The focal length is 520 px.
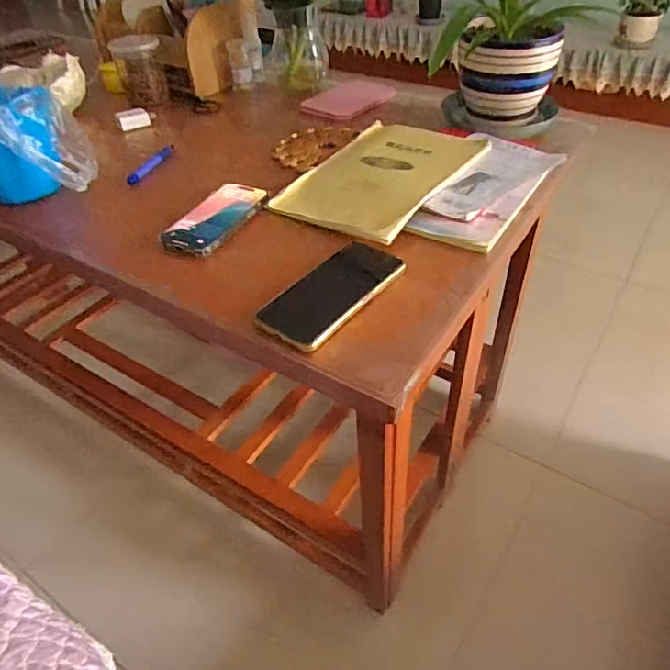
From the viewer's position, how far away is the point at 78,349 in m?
1.330

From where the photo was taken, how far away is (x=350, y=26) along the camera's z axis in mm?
932

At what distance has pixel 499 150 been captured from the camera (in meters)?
0.696

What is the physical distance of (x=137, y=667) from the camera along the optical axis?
3.493 feet

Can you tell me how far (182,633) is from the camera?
3.621 feet

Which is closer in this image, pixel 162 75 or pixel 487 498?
pixel 162 75

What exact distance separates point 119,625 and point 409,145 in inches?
43.47

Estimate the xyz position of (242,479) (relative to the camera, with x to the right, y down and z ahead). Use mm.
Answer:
(-174, 274, 989)

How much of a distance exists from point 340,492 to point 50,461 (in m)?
0.825

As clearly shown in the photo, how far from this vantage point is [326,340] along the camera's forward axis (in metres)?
0.480

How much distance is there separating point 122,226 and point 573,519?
1071 mm

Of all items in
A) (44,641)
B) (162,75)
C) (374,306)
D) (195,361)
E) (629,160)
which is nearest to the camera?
(374,306)

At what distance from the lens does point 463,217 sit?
0.594m

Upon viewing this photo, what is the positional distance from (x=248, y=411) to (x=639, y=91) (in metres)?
2.362

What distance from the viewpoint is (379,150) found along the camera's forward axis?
724 mm

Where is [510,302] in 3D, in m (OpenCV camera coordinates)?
(0.352, -0.065, 1.035)

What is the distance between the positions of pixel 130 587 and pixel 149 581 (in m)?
0.039

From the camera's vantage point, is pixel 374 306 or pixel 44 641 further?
pixel 44 641

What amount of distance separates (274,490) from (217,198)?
55.6 cm

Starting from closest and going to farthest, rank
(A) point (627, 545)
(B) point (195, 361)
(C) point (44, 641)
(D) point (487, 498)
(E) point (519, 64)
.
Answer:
(C) point (44, 641)
(E) point (519, 64)
(A) point (627, 545)
(D) point (487, 498)
(B) point (195, 361)

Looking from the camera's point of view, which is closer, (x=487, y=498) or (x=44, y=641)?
(x=44, y=641)

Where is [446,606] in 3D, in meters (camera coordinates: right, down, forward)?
(0.242, 0.588, 1.126)

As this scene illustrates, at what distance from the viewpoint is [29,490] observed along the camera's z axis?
1.294 m
